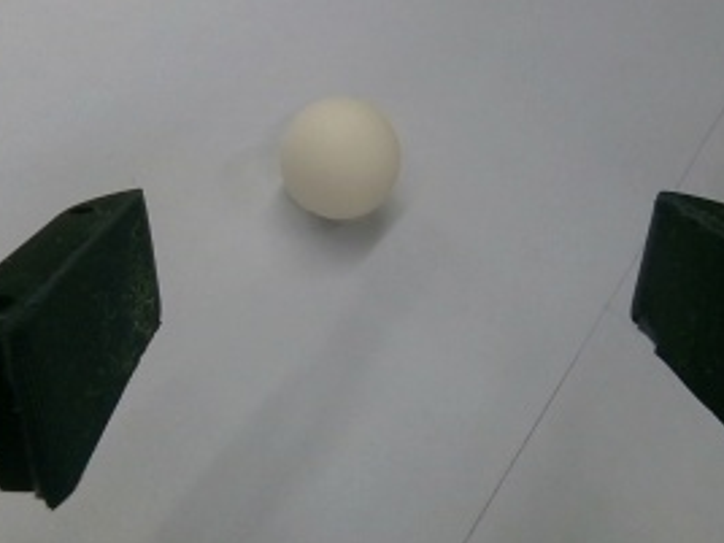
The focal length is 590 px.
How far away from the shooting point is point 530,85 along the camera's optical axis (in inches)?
10.42

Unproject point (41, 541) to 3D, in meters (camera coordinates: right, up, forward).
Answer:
(-0.080, -0.067, 0.145)

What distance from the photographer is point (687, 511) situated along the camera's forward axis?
0.178 m

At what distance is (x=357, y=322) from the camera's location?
0.623 feet

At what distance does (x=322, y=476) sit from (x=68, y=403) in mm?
103

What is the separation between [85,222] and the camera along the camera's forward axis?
0.084 meters

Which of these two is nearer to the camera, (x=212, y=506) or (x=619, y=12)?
(x=212, y=506)

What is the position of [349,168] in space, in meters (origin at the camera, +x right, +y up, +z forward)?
(-0.004, 0.031, 0.179)

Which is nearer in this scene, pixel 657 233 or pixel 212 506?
pixel 657 233

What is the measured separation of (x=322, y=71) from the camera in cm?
24.5

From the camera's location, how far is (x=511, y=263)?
8.38 inches

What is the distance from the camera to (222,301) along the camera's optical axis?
18.6cm

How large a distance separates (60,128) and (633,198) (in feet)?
0.730

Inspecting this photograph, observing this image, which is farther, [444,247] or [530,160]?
[530,160]

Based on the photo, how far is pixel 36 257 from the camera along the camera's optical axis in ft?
0.248

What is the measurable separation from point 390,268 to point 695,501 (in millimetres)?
120

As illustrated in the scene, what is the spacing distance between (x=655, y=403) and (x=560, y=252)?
0.202 feet

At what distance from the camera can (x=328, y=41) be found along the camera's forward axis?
255 millimetres

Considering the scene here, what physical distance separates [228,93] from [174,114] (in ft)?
0.077

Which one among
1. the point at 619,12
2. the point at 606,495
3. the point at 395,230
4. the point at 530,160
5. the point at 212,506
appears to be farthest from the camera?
the point at 619,12

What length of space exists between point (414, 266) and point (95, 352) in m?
0.137

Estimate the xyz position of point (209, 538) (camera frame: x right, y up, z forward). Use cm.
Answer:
(-4.0, -7.0, 15.2)

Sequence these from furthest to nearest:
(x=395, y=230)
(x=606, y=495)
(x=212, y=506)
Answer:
(x=395, y=230), (x=606, y=495), (x=212, y=506)
